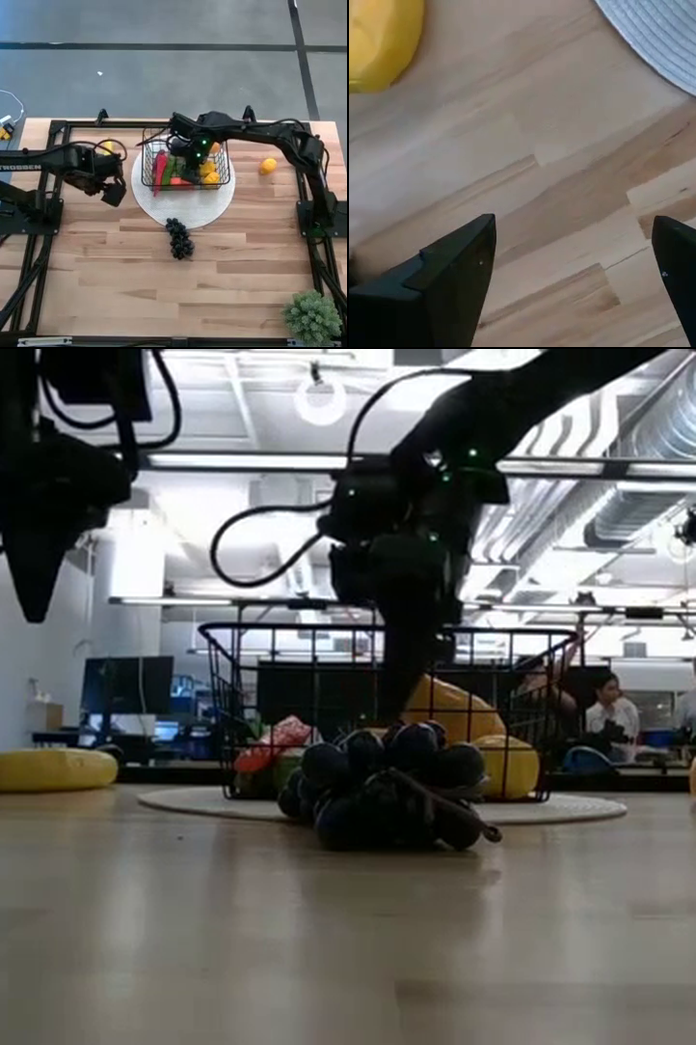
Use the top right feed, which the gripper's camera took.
Query: The banana near (368, 43) within 0.4 metres of the fingers' ends?
Result: Yes
